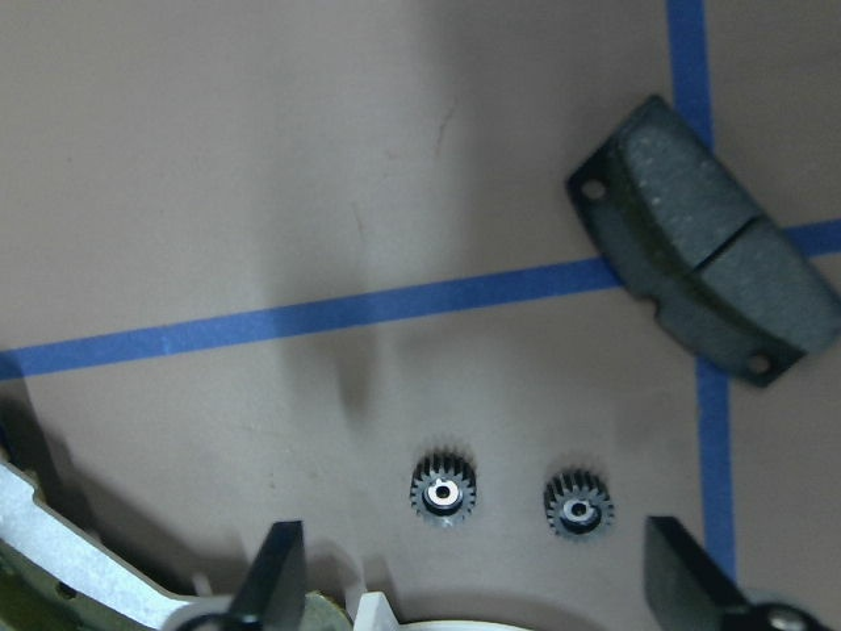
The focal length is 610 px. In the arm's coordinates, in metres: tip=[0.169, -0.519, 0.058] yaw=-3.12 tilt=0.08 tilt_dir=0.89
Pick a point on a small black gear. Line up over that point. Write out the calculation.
Small black gear: at (442, 493)
Spot straight below the gripper: (469, 470)
Error right in the image ≈ -0.009 m
Error up in the image ≈ -0.009 m
Image right, in the arm's axes = (cos(yaw), sin(yaw)) = (cos(-3.12), sin(-3.12)) = (-1.000, -0.022)
Image up, in the arm's axes = (-sin(yaw), cos(yaw)) = (0.022, -1.000)
Move = error right × image right + error up × image up = -0.009 × (-1.000, -0.022) + (-0.009) × (0.022, -1.000) = (0.009, 0.009) m
New position = tip + move = (0.169, -0.519) + (0.009, 0.009) = (0.178, -0.510) m
Length of the move = √(0.009² + 0.009²) = 0.013 m
Lined up to begin with (within 0.02 m)? 0.013 < 0.02, so yes
